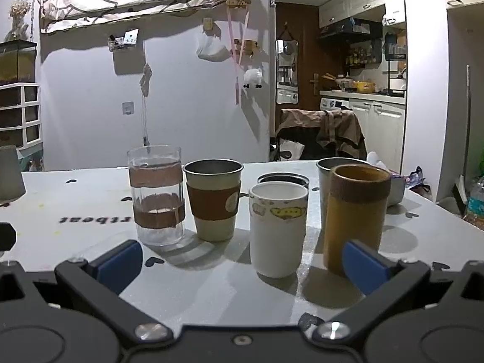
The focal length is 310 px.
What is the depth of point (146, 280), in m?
0.332
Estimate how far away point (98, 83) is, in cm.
129.5
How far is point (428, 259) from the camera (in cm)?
35.0
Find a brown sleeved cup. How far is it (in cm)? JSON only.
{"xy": [360, 187], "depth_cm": 30.5}
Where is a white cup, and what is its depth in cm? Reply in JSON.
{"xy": [279, 204], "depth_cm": 30.4}
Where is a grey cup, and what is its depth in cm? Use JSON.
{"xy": [7, 164], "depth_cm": 54.7}
